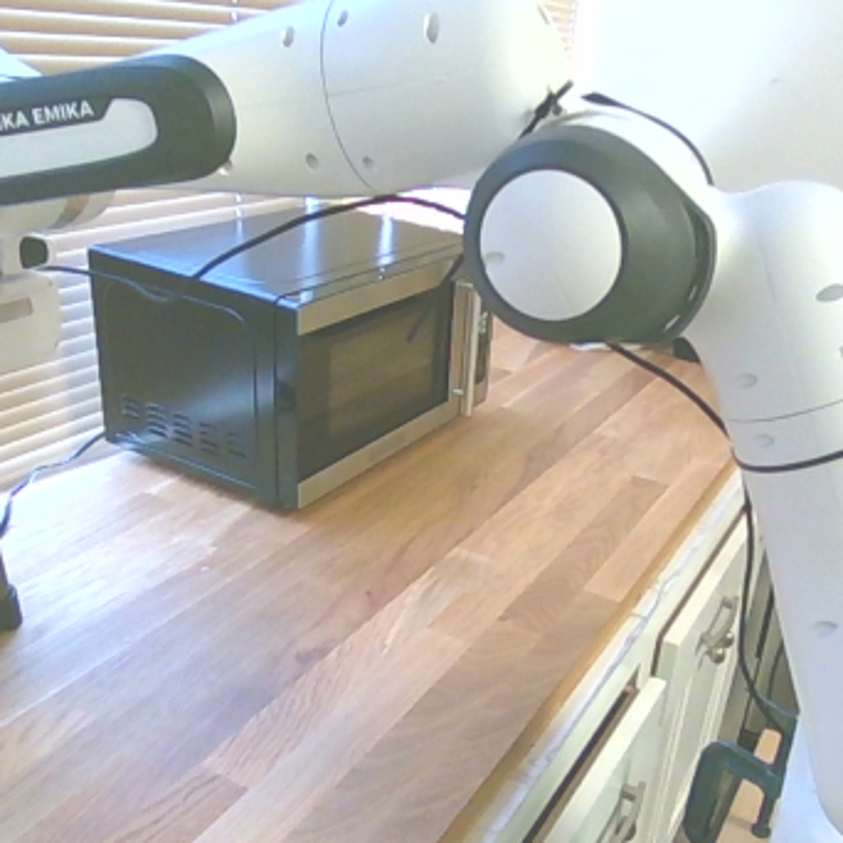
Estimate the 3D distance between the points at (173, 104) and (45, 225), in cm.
19.5
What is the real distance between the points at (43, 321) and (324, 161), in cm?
38.4
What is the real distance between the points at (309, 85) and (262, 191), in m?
0.07
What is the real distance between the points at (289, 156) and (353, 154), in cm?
3.4
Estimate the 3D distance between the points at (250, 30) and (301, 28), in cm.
2.8
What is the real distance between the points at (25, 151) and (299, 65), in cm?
15.0
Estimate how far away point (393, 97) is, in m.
0.49
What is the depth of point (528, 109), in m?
0.49
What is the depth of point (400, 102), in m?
0.49
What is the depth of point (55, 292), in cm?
76.7
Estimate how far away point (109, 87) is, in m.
0.48
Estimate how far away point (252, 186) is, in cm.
52.6
